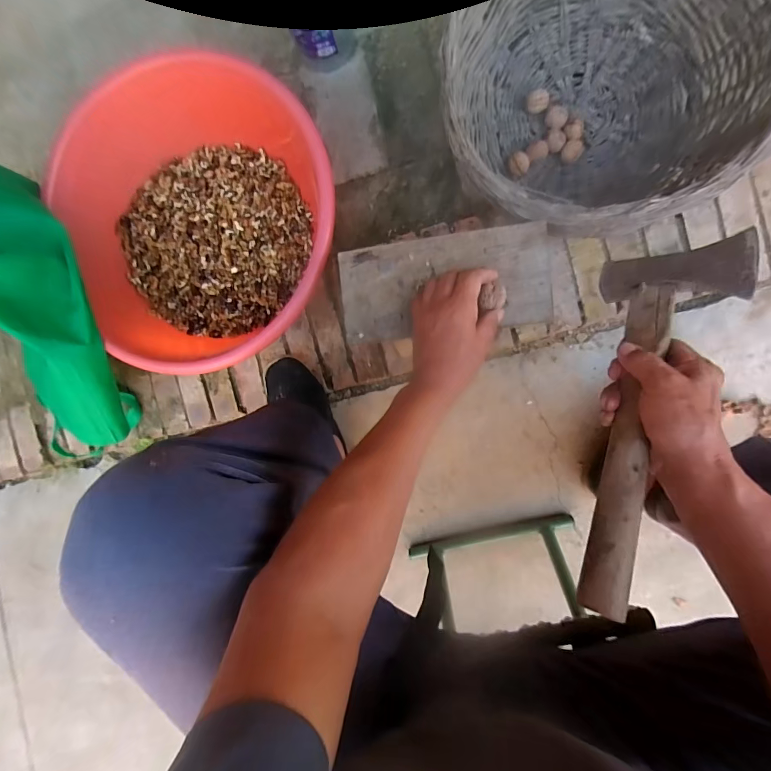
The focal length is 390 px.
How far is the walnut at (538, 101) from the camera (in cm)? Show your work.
Opposite edges: (537, 88), (537, 114)
True size: about 3.9 cm
Size in the image = 114 - 88 = 26 px
Distance = focal length * true size / size in the image = 390 * 3.9 / 26 = 58.5 cm
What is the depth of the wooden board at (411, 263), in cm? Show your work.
Opposite edges: (340, 297), (552, 272)
True size: about 26.5 cm
Size in the image = sqrt((552 - 340)^2 + (297 - 272)^2) = 213 px
Distance = focal length * true size / size in the image = 390 * 26.5 / 213 = 48.5 cm
